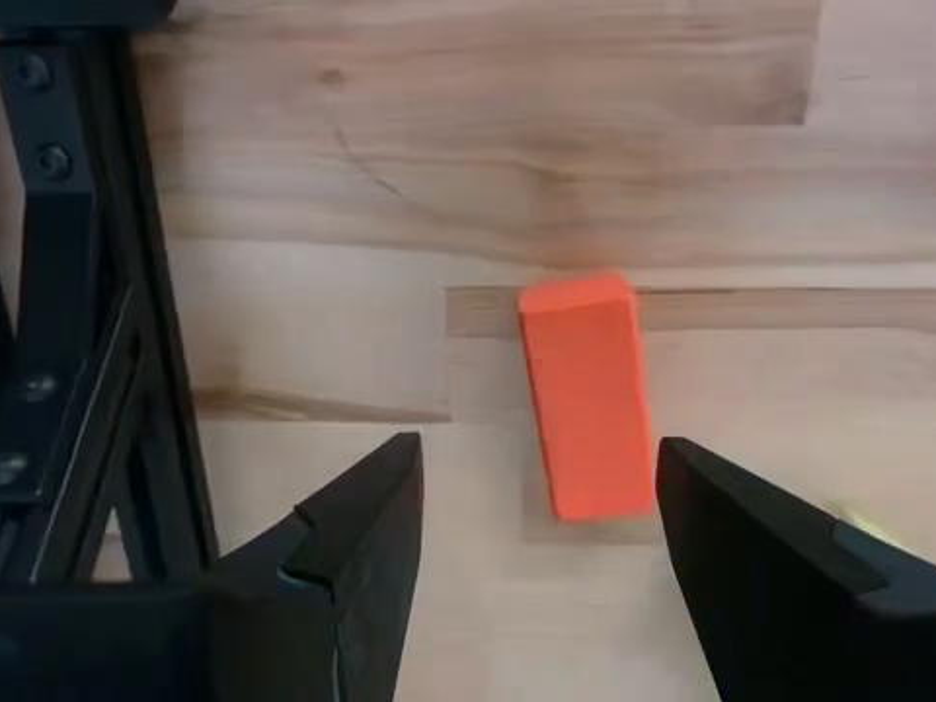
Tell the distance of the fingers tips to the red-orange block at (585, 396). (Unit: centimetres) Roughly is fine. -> 6 cm in a straight line.
